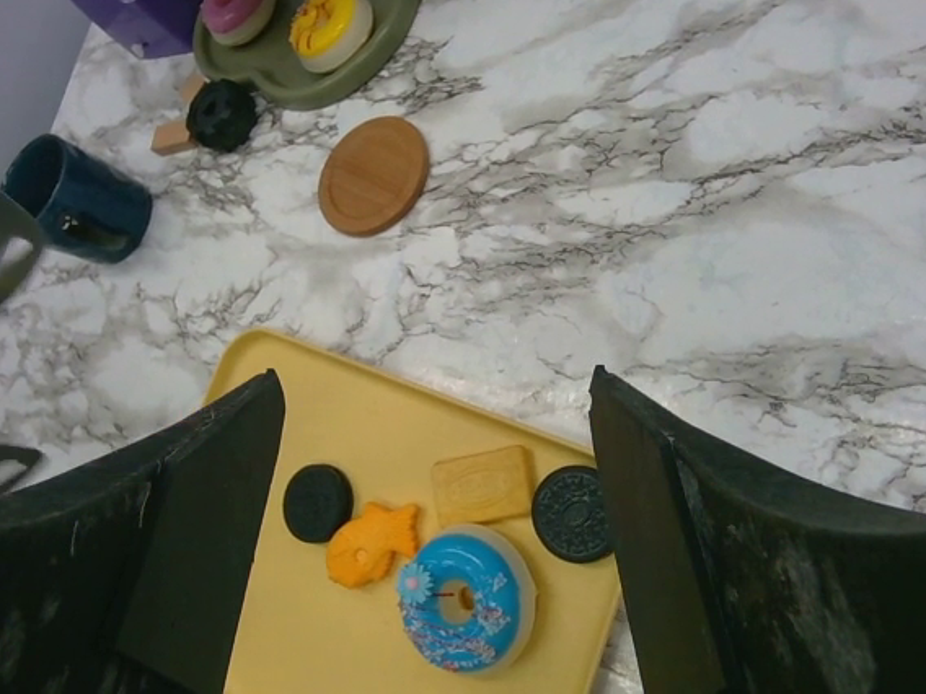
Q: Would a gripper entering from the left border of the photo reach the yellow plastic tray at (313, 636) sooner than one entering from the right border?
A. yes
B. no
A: A
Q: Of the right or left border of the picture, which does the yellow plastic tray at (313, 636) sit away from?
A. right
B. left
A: A
